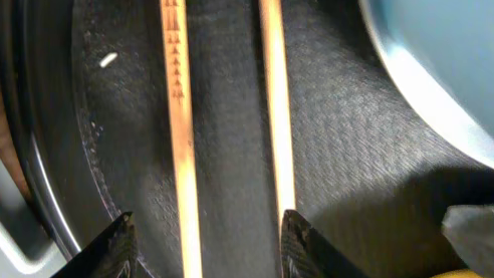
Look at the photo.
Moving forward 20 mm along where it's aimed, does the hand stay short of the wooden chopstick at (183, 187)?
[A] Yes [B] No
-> [A] Yes
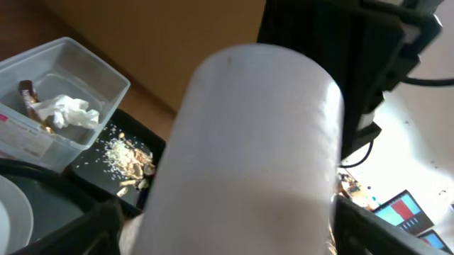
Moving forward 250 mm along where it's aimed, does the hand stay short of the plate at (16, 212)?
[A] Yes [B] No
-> [B] No
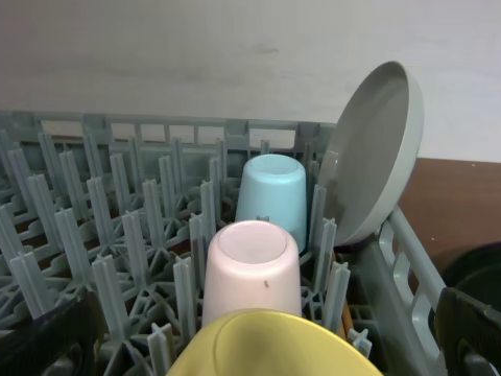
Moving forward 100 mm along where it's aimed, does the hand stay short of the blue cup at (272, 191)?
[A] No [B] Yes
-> [B] Yes
